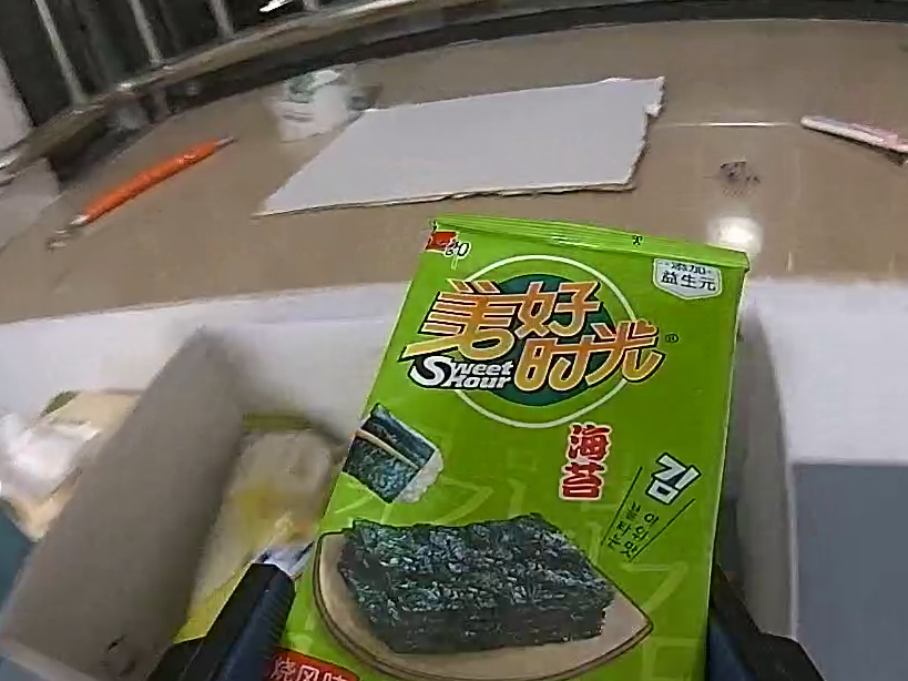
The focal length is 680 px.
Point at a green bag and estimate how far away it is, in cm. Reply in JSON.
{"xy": [487, 680], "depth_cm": 9.9}
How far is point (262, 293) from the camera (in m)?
0.37
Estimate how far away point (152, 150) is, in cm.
75.3
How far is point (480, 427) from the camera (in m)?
0.13
